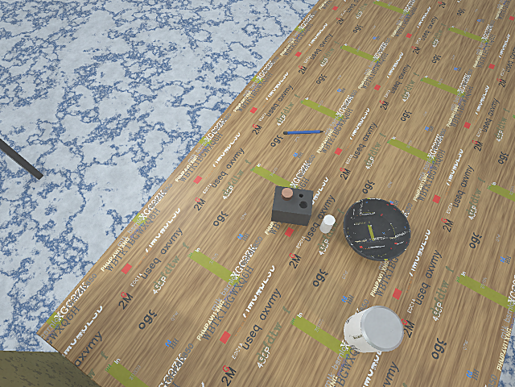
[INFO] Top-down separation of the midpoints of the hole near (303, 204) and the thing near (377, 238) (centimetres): 15.5
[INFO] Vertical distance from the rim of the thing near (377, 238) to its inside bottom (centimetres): 3.6
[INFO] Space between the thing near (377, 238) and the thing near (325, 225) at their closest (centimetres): 1.9
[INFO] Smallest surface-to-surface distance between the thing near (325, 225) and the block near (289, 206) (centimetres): 2.7
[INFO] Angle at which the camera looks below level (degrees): 63
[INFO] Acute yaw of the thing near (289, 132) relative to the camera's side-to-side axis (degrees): 3
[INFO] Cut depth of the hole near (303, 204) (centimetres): 1.1
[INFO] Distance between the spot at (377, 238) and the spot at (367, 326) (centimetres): 23.5
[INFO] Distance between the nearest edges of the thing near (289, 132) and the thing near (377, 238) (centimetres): 21.3
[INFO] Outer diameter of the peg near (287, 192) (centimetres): 2.2
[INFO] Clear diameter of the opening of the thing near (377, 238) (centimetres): 13.0
